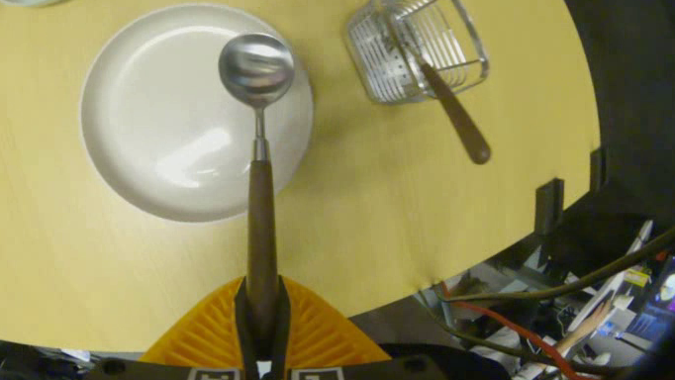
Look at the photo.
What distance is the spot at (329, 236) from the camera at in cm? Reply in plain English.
Along the camera's viewing axis, the spot at (329, 236) is 33 cm out.
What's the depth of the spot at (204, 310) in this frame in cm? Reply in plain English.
From where the picture was taken, the spot at (204, 310) is about 10 cm away.
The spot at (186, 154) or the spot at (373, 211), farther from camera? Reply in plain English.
Of the spot at (186, 154) and the spot at (373, 211), the one farther from the camera is the spot at (373, 211).
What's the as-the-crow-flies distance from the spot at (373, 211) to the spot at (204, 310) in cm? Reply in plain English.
The actual distance between the spot at (373, 211) and the spot at (204, 310) is close to 25 cm.
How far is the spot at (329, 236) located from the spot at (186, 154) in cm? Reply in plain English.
Measured point to point, the spot at (329, 236) and the spot at (186, 154) are 17 cm apart.
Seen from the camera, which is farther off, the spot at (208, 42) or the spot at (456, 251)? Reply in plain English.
In this photo, of the spot at (208, 42) and the spot at (456, 251), the more distant one is the spot at (456, 251).
